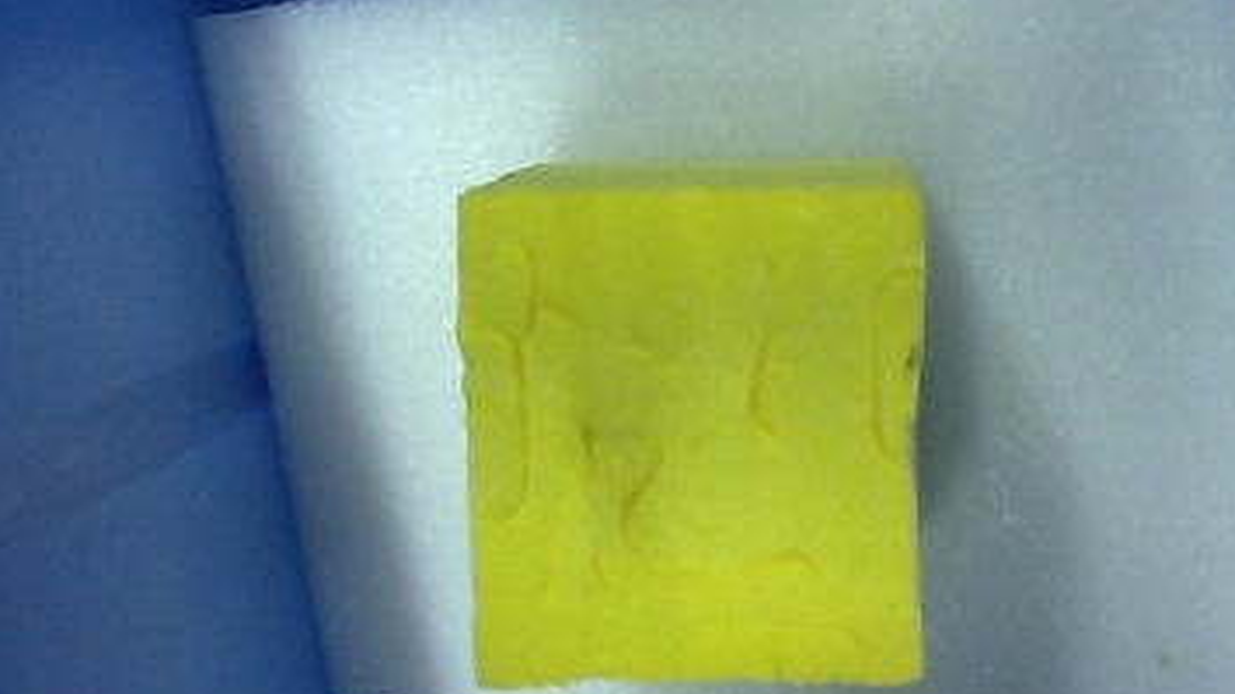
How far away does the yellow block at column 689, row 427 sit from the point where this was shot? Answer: 20.5cm.
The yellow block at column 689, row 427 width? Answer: 5.7cm.
